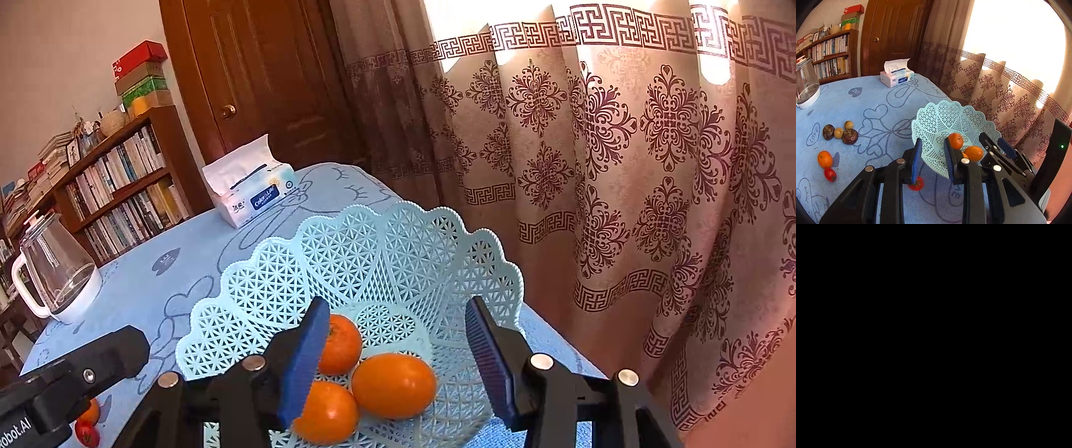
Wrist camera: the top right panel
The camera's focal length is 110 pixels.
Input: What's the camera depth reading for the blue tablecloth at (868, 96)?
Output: 0.318 m.
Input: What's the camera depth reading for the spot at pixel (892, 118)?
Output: 0.269 m.
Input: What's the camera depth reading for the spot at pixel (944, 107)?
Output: 0.290 m.
